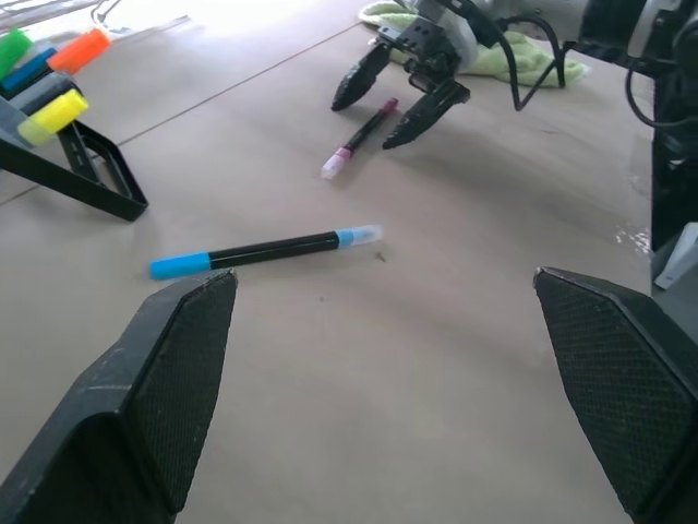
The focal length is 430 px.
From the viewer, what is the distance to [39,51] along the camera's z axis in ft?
0.724

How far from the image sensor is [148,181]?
292mm

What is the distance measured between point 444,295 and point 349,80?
0.753ft

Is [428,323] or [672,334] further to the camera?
[428,323]

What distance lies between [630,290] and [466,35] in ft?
1.118

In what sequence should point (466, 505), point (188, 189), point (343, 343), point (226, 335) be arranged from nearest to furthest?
point (226, 335), point (466, 505), point (343, 343), point (188, 189)

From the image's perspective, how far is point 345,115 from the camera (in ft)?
1.283

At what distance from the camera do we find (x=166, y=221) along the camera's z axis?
26.9 centimetres

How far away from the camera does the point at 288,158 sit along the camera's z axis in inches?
13.14

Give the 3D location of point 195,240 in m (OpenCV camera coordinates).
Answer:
(-0.094, -0.014, 0.263)

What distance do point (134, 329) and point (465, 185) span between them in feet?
1.039

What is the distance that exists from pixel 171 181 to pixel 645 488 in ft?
0.983

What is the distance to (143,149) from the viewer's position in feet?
1.032

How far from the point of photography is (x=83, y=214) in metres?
0.262

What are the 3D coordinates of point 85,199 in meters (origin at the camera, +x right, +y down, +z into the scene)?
(-0.149, -0.036, 0.241)

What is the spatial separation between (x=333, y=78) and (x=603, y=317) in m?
0.416

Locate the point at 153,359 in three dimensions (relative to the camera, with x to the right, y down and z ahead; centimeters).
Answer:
(-2.9, 1.4, 6.3)

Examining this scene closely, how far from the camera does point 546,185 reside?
1.217 ft

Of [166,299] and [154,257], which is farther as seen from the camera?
[154,257]

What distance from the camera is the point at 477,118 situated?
0.429 m

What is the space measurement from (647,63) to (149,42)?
45.4 centimetres

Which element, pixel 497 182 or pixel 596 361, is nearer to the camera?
pixel 596 361

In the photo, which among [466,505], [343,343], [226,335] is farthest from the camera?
[343,343]
